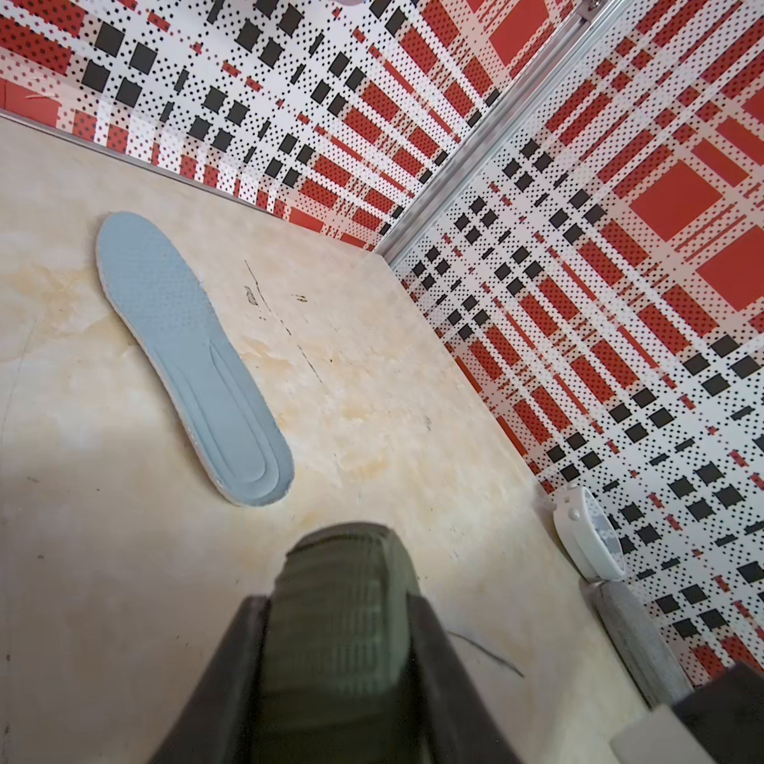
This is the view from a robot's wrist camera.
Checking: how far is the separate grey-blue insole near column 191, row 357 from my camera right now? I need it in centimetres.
29.1 cm.
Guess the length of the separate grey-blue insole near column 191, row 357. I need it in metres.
0.233 m.
